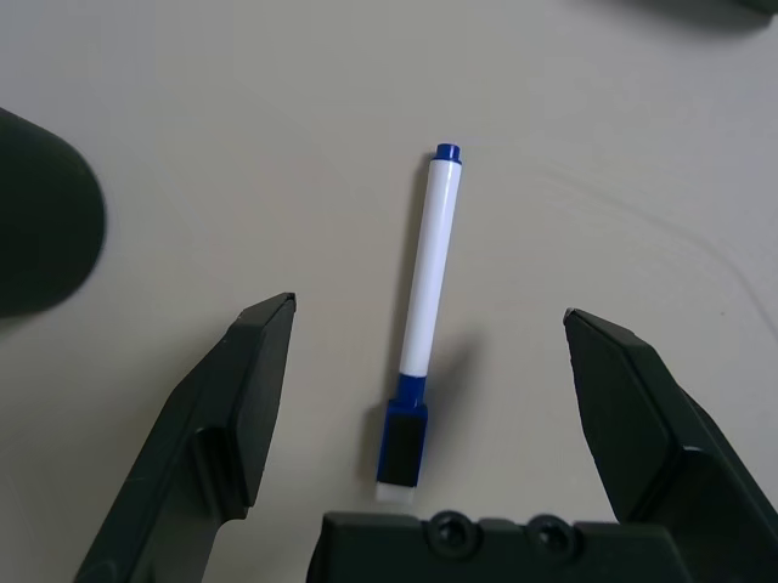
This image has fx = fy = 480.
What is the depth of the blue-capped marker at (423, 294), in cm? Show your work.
Real size ≈ 12.2 cm
Edges: (394, 501), (446, 143)
Apparent size = sqrt((446 - 394)^2 + (501 - 143)^2) = 362 px
Distance from the camera = focal length * real size / apparent size = 480 * 12.2 / 362 = 16.2 cm
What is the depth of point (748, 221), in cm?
16.1
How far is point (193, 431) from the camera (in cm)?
7.6
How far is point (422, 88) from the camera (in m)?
0.16
